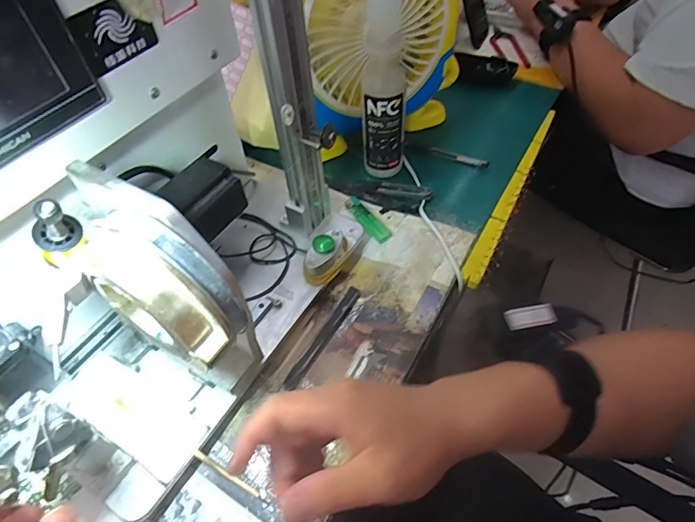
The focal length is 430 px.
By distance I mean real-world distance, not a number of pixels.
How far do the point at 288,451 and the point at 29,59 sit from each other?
0.285 meters

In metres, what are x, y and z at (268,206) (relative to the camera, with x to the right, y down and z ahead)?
(-0.096, -0.066, 0.523)

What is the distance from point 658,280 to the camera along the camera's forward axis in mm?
905

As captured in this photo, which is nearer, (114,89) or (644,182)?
(114,89)

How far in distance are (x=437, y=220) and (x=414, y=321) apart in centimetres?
13.3

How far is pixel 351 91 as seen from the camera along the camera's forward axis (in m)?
0.523

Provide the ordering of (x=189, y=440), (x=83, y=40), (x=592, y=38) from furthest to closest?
(x=592, y=38)
(x=189, y=440)
(x=83, y=40)

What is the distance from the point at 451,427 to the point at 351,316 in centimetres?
18.9

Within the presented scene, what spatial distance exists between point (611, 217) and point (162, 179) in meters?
0.905

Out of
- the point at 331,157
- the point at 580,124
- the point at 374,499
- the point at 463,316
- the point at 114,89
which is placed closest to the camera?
the point at 374,499

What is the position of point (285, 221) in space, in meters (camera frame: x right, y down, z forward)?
(-0.072, -0.045, 0.493)

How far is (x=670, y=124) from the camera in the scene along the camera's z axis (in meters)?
0.614

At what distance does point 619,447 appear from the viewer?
0.308 meters

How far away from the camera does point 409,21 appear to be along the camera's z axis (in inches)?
20.42

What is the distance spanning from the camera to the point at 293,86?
358 mm

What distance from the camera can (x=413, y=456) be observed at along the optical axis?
0.805 feet

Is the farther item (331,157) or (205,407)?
(331,157)

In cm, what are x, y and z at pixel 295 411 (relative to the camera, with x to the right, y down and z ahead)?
(-3.0, 8.6, 24.7)

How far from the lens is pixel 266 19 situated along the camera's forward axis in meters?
0.310

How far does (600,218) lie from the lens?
951 mm

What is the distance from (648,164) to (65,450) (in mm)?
869

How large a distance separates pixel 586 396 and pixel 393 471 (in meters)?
0.155

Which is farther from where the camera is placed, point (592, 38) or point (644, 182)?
point (644, 182)
